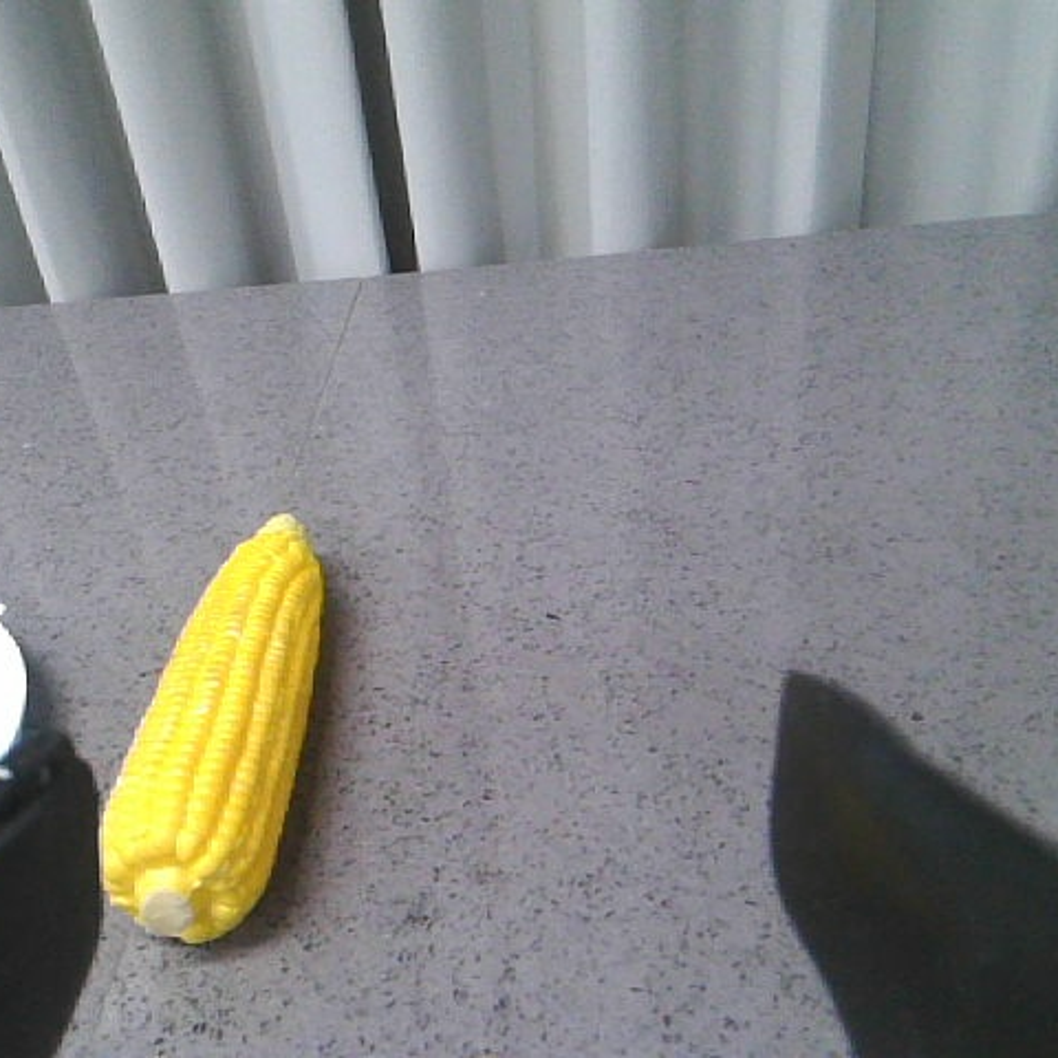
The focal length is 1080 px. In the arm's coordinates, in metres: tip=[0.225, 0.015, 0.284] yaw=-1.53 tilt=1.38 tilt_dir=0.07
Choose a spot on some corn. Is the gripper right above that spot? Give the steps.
Corn: at (195, 814)
Going straight down, the gripper lands: below the image
Gap right in the image: about -0.085 m
Gap up in the image: about 0.122 m
Image right, in the arm's axes = (cos(yaw), sin(yaw)) = (cos(-1.53), sin(-1.53)) = (0.041, -0.999)
Image up, in the arm's axes = (-sin(yaw), cos(yaw)) = (0.999, 0.041)
Move = gap right * image right + gap up * image up = -0.085 * (0.041, -0.999) + 0.122 * (0.999, 0.041) = (0.118, 0.090) m
New position = tip + move = (0.225, 0.015) + (0.118, 0.090) = (0.343, 0.105) m
Length of the move = sqrt(0.118^2 + 0.090^2) = 0.148 m
Lined up (within 0.02 m)? 0.148 >= 0.02, so no
